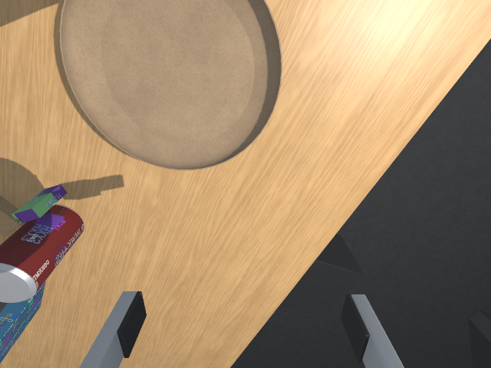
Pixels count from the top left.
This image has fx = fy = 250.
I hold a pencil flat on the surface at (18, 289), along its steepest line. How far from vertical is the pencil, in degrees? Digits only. 90
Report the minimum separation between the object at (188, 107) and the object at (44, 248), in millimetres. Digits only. 147
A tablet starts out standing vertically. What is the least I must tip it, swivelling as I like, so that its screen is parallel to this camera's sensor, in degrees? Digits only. 61
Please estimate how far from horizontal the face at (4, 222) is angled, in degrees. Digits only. 0
